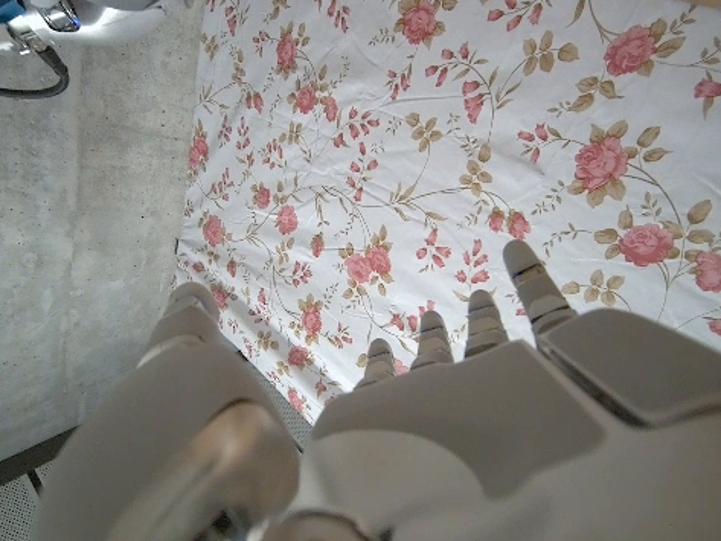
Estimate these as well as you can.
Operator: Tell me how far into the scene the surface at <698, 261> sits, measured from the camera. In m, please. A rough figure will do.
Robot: Somewhere near 0.40 m.
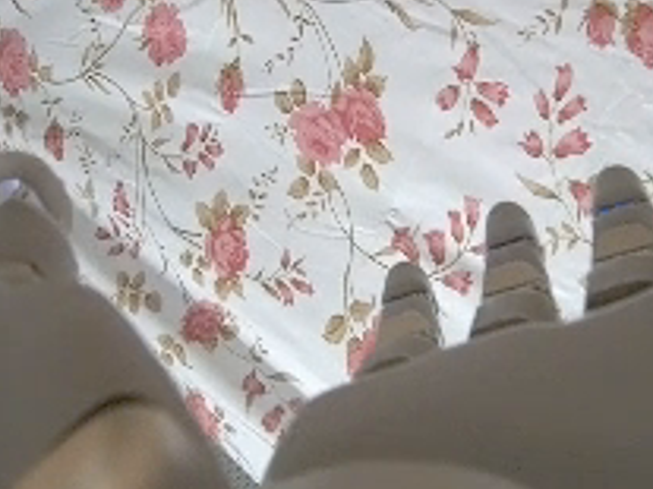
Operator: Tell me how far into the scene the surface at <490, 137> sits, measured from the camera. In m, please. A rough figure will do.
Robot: Somewhere near 0.53 m.
